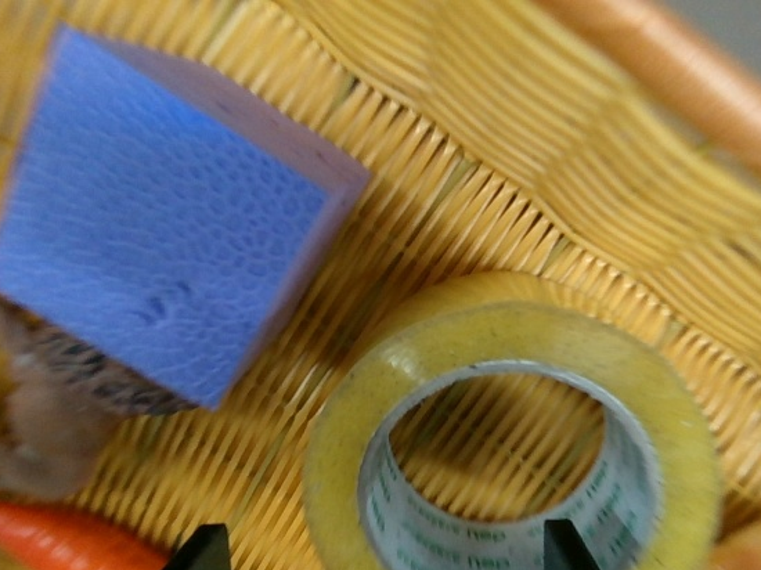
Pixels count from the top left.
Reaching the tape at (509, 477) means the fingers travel 40 mm right, 8 mm up and 20 mm forward.
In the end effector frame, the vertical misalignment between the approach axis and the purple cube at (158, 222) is 88 mm up.
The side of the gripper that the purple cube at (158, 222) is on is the left.
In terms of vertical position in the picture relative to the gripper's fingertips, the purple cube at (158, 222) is further up.
